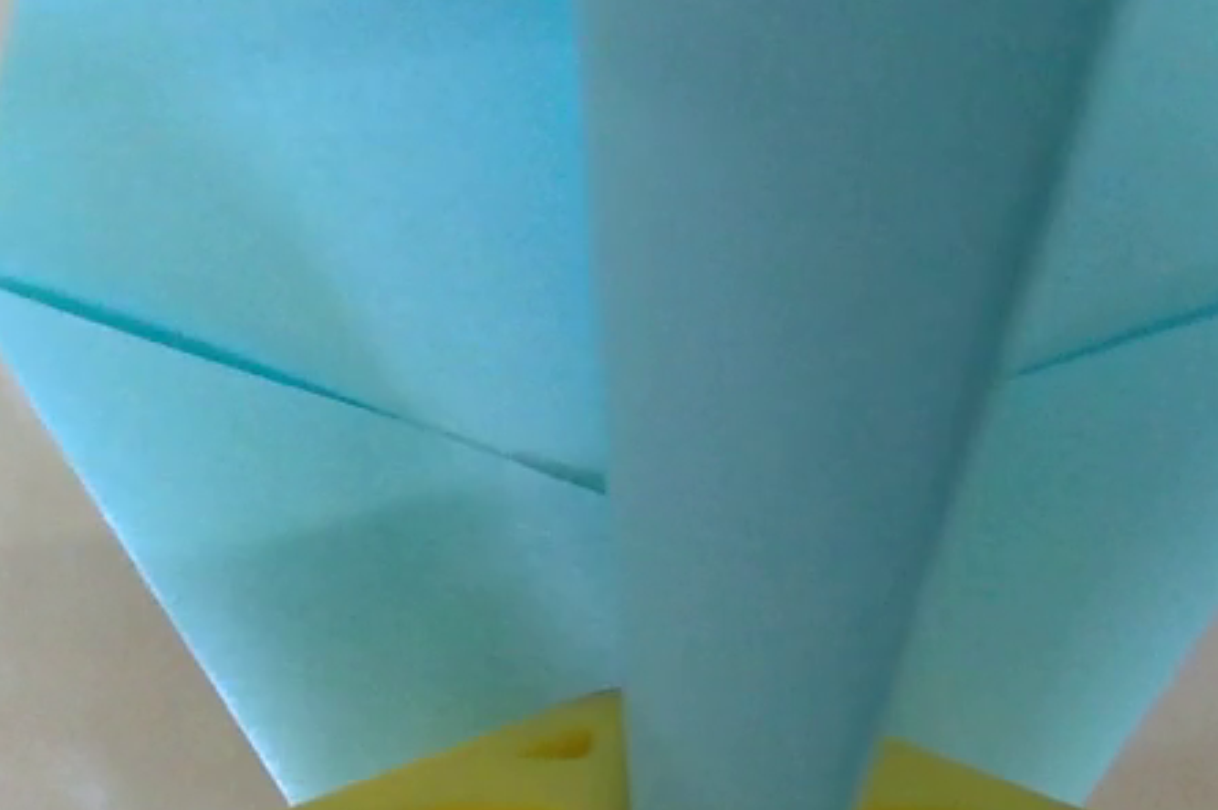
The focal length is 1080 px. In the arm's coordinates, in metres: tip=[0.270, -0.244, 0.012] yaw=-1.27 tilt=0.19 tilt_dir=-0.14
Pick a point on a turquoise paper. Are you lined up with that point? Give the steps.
Turquoise paper: pixel (1000, 477)
Where the gripper would land: (689, 744)
Error right in the image ≈ 0.024 m
Error up in the image ≈ 0.026 m
Image right, in the arm's axes = (cos(yaw), sin(yaw)) = (cos(-1.27), sin(-1.27)) = (0.296, -0.955)
Image up, in the arm's axes = (-sin(yaw), cos(yaw)) = (0.955, 0.296)
Move = error right · image right + error up · image up = 0.024 · (0.296, -0.955) + 0.026 · (0.955, 0.296) = (0.032, -0.015) m
Goal = tip + move = (0.270, -0.244) + (0.032, -0.015) = (0.302, -0.259) m
Distance to move = √(0.032² + (-0.015)²) = 0.035 m
Lined up (within 0.02 m)? 0.035 ≥ 0.02, so no
